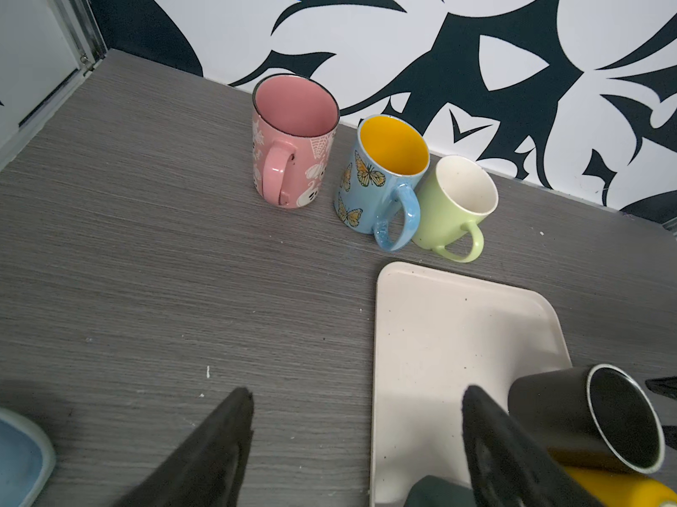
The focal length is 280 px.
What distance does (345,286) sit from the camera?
0.342 m

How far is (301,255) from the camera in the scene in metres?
0.346

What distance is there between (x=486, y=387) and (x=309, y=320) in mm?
217

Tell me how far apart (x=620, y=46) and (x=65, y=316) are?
720mm

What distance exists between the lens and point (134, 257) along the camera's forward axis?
299 mm

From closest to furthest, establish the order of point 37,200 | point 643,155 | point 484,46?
point 37,200 → point 484,46 → point 643,155

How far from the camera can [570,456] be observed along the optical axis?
264 millimetres

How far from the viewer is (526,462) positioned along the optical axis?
63 mm

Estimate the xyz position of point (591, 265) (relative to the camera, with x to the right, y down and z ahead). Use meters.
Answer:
(0.441, 0.021, 0.471)

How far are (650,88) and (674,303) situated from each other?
0.359 m

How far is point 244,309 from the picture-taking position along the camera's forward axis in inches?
11.92

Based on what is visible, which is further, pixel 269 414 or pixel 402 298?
pixel 402 298

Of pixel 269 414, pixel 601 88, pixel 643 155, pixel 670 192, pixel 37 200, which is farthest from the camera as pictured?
pixel 670 192

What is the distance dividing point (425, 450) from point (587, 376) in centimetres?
16.4

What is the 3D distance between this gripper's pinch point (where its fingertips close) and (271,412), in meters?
0.205

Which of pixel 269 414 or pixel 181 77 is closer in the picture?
pixel 269 414

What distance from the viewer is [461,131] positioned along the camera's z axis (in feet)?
1.630

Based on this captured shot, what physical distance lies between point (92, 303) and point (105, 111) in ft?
0.775

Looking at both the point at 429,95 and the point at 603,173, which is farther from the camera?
the point at 603,173

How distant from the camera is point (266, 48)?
0.421 m

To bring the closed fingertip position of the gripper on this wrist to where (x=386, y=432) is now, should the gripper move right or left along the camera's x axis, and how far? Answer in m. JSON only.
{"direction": "right", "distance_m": 0.043}

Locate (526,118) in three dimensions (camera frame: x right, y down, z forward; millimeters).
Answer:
(325, -218, 465)

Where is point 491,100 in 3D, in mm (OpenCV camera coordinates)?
(253, -237, 447)

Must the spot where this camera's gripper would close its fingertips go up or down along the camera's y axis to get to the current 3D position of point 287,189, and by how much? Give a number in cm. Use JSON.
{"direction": "up", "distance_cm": 11.7}

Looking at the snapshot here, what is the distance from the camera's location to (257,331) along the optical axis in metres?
0.296

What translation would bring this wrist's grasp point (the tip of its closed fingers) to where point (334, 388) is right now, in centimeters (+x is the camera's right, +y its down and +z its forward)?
(-0.8, 7.9, 19.4)

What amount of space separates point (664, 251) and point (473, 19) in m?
0.607
